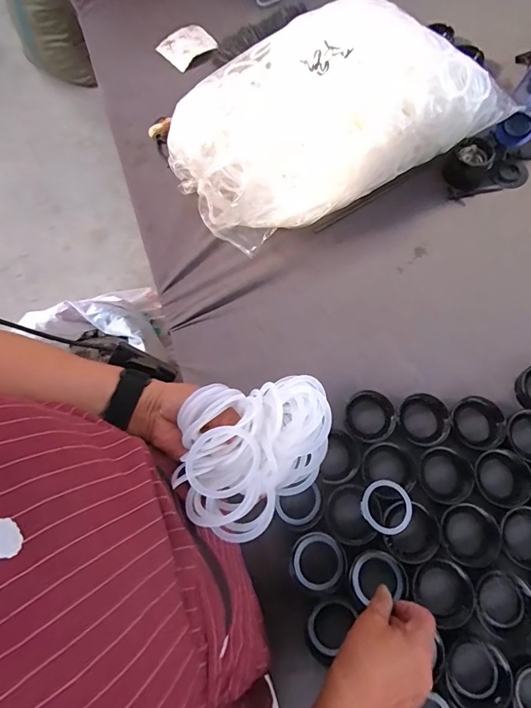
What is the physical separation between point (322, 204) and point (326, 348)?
0.704 ft

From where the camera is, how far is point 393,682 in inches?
14.88

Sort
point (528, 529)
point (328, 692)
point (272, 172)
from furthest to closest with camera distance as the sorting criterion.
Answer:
point (272, 172), point (528, 529), point (328, 692)

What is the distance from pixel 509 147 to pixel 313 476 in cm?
66.1

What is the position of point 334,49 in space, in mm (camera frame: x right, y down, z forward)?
(96, -426, 531)

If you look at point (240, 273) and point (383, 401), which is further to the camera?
point (240, 273)

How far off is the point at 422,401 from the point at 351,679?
12.57 inches

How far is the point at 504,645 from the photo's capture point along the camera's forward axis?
47.5 centimetres

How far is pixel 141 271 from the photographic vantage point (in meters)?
1.652

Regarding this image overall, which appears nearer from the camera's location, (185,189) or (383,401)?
(383,401)

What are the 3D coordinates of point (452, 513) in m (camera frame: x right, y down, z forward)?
(0.233, 0.198, 0.500)

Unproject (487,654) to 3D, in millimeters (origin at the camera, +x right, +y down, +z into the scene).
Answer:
(257, 345, 471)

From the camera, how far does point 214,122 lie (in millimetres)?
609

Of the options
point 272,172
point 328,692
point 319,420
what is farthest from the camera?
point 272,172

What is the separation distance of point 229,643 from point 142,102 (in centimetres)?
112.9

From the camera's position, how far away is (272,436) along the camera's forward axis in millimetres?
341

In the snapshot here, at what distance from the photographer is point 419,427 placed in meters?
0.550

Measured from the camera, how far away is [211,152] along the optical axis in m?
0.618

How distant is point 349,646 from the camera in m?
0.392

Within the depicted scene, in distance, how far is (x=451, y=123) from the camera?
0.566m

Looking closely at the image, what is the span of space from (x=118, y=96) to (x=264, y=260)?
2.359 feet

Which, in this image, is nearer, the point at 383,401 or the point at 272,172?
the point at 383,401

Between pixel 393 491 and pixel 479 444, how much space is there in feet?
0.430
